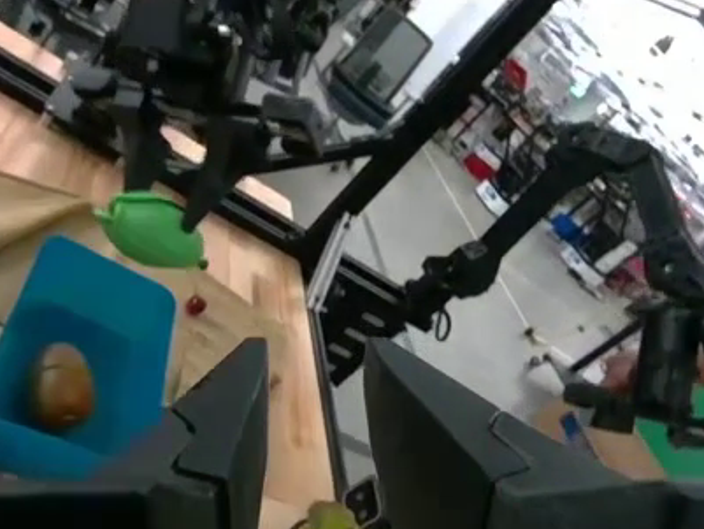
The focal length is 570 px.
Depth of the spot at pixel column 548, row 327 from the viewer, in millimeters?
4584 millimeters or so.
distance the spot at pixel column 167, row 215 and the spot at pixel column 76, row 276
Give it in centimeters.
Somewhere around 20.4 centimeters.
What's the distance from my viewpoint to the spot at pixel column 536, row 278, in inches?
203.8 inches or so.
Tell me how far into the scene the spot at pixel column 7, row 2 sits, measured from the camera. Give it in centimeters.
Somewhere near 215.8 centimeters.
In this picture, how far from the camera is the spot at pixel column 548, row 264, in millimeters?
Looks like 5578 millimeters.
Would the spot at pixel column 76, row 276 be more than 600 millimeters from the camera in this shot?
Nope.
